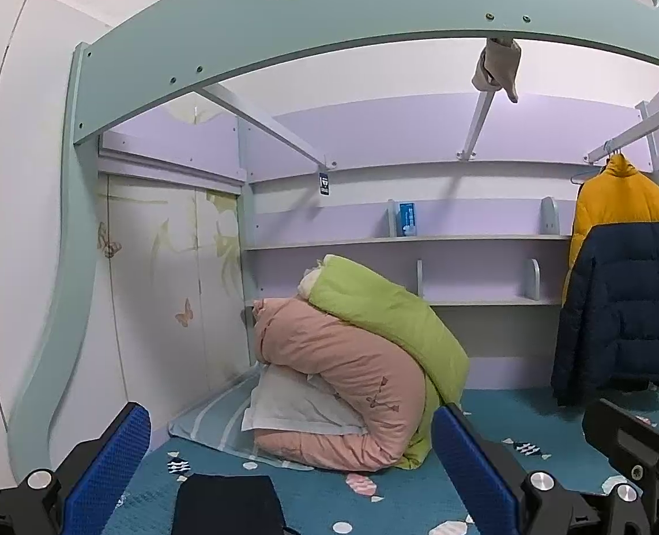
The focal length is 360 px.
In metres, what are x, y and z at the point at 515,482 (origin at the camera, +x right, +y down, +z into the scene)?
(0.050, 0.053, 0.069)

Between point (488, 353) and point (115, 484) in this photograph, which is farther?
point (488, 353)

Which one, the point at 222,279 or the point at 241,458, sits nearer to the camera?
the point at 241,458

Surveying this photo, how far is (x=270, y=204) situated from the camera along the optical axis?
5.136 feet

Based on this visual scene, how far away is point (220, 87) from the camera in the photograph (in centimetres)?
65.8

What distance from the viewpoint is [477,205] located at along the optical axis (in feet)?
4.288

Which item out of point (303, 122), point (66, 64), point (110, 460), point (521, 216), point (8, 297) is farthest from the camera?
point (303, 122)

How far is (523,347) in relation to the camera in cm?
127.4

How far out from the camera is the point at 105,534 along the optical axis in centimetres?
49.3

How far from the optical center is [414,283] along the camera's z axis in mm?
1348

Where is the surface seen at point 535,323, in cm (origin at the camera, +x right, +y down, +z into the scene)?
(84.4, 20.4, 125.6)

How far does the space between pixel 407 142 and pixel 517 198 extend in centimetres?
48.9

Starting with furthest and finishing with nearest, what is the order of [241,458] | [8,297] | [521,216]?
1. [521,216]
2. [241,458]
3. [8,297]

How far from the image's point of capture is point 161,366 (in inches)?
39.20

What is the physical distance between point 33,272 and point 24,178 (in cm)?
22.3

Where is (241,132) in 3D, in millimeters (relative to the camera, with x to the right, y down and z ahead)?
(-388, -631, 1511)

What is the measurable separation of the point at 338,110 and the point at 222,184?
577 millimetres

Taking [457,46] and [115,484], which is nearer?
[115,484]

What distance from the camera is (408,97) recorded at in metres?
1.322

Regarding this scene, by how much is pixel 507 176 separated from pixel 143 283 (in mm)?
1378

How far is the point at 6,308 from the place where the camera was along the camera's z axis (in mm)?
514

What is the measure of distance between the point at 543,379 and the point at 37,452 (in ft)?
5.686

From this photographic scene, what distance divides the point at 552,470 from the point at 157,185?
1.462m
